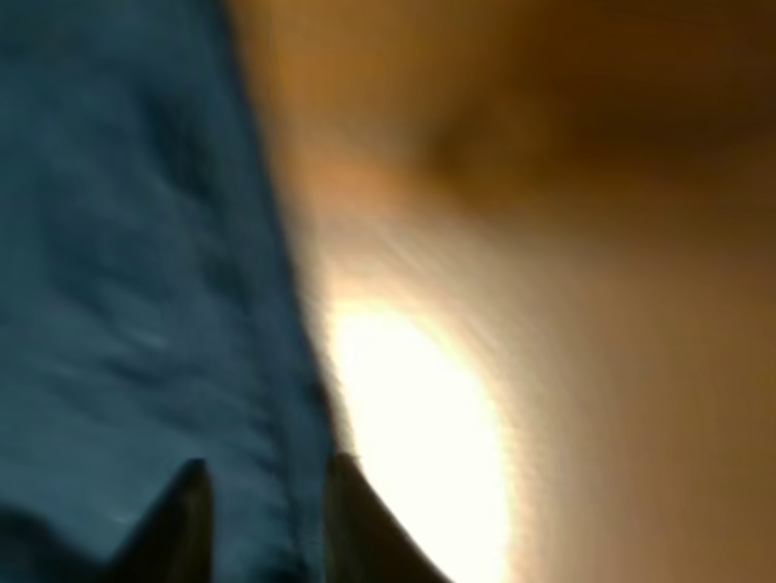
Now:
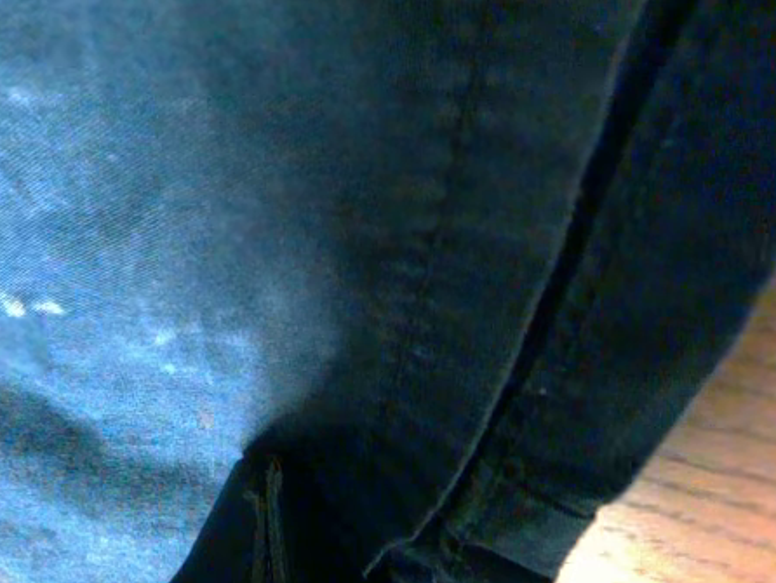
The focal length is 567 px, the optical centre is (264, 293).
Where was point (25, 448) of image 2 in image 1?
out of view
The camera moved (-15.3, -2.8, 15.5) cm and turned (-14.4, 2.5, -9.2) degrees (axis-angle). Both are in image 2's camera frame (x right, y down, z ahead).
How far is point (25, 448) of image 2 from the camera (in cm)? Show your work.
Match in image 1: out of view, so can't triangulate
Depth ~ 11.4 cm
